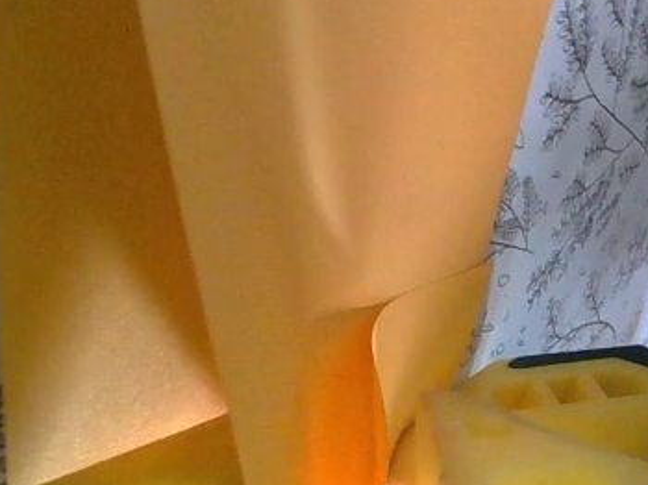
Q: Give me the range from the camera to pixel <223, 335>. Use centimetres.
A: 8.9
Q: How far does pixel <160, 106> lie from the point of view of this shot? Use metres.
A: 0.071
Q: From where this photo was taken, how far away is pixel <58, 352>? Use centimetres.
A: 7.4
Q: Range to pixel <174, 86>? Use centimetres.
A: 7.1
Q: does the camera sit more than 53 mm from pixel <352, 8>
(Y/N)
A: Y
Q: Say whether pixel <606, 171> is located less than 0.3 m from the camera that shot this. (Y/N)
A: Y
